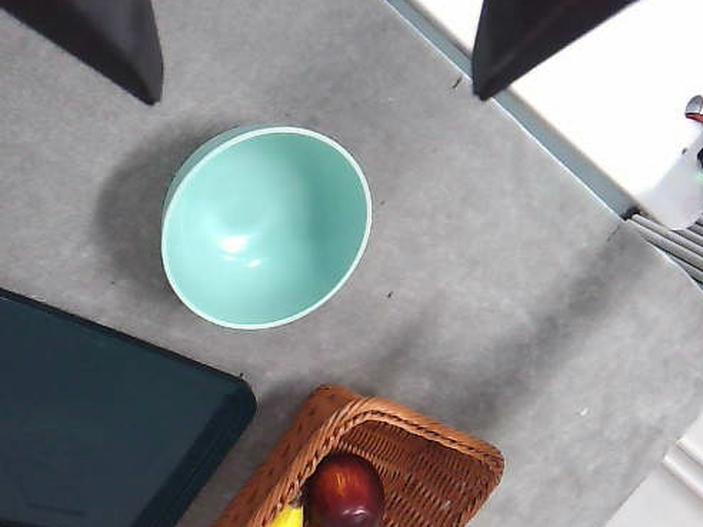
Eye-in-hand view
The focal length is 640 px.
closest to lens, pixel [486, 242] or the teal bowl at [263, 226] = teal bowl at [263, 226]
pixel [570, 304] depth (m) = 0.57
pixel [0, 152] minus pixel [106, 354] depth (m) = -0.08
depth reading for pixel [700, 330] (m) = 0.69
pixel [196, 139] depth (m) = 0.36
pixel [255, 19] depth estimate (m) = 0.34
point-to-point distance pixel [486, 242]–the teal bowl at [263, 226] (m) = 0.19
